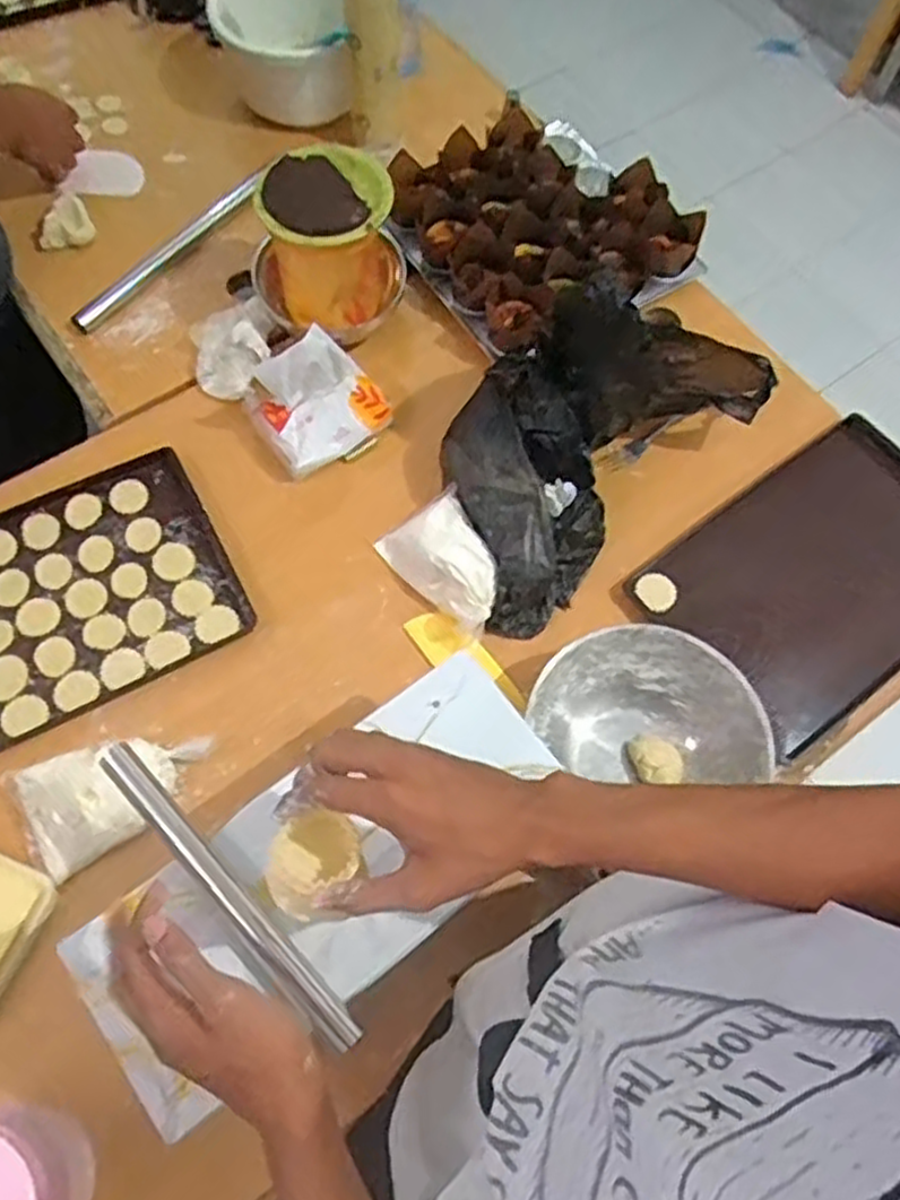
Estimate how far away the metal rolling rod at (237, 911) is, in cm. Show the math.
Edges: (104, 748), (346, 1048)
Physical size ≈ 27.9 cm
Size in pixels = √((346 − 104)² + (1048 − 748)²) = 385 px
Focal length ≈ 830 px
Depth = focal length × physical size / size in pixels = 830 × 27.9 / 385 = 60.1 cm
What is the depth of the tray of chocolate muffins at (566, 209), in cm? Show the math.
Edges: (423, 280), (651, 163)
Physical size ≈ 30.4 cm
Size in pixels = √((651 − 423)² + (280 − 163)²) = 256 px
Depth = focal length × physical size / size in pixels = 830 × 30.4 / 256 = 98.6 cm
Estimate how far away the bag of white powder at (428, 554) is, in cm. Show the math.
Edges: (405, 522), (483, 630)
Physical size ≈ 13.6 cm
Size in pixels = √((483 − 405)² + (630 − 522)²) = 133 px
Depth = focal length × physical size / size in pixels = 830 × 13.6 / 133 = 84.9 cm
